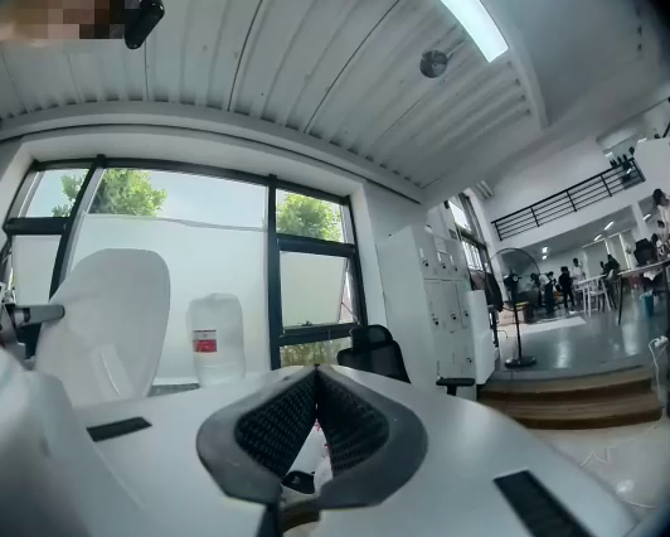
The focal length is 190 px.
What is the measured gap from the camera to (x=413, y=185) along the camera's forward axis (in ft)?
8.37

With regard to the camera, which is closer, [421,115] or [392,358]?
[392,358]

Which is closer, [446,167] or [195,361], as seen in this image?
[195,361]

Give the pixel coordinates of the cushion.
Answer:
(106, 306)

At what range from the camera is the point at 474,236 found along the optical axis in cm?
493.8

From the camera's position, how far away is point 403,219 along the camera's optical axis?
228.3cm

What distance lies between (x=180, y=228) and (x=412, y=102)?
88.97 inches

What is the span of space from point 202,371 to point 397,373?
3.882ft

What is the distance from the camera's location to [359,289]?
6.365 ft

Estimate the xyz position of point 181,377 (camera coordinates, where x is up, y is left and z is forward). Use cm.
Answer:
(-77.4, 105.6, 97.2)

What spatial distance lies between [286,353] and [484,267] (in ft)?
19.98

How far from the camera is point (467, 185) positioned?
2.13 meters

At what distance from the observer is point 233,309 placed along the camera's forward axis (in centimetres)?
82.6

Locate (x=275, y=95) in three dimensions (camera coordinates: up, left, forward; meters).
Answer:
(1.411, 0.452, 1.170)

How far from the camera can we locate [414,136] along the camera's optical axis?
5.682ft

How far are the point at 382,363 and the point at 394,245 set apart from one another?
969 millimetres

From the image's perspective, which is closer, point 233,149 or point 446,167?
point 233,149

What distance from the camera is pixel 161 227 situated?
1111 millimetres
